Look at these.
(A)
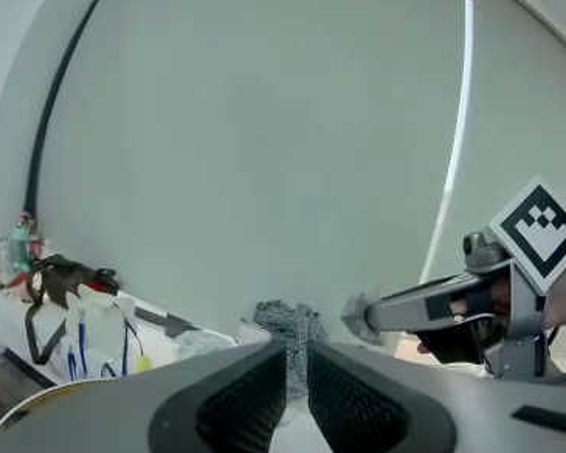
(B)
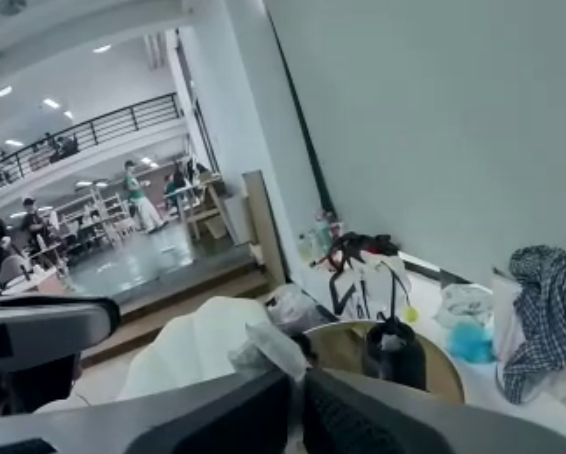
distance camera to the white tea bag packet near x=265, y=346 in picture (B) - 10.5 cm.
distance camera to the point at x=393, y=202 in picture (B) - 103.7 cm.
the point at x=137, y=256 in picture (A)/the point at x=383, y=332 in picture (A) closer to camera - The point at x=383, y=332 in picture (A).
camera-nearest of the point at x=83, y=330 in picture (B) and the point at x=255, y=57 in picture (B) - The point at x=83, y=330 in picture (B).
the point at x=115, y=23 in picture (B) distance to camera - 186.6 cm.
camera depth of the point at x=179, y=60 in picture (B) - 496.1 cm.
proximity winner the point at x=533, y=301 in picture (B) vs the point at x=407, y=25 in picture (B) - The point at x=533, y=301 in picture (B).
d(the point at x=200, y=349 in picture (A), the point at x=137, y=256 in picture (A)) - 40.7 cm.
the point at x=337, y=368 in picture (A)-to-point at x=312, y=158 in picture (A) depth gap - 64.0 cm.
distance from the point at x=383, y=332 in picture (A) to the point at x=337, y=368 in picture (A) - 13.5 cm.
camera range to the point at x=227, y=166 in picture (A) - 74.0 cm.
